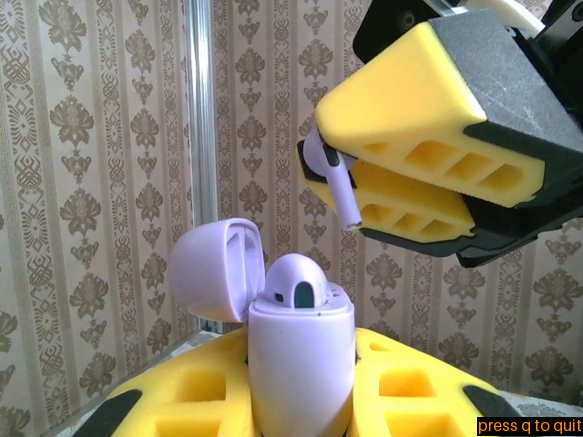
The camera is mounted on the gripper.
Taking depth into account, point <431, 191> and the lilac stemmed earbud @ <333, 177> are 4.4 centimeters apart.
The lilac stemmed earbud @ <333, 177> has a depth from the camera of 9.4 centimeters.
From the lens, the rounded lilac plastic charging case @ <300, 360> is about 5.7 centimeters away.
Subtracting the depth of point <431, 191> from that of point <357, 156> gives -2.4 centimeters.
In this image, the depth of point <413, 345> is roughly 67.9 centimeters.
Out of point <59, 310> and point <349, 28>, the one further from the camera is point <349, 28>.
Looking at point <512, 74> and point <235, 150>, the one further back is point <235, 150>.
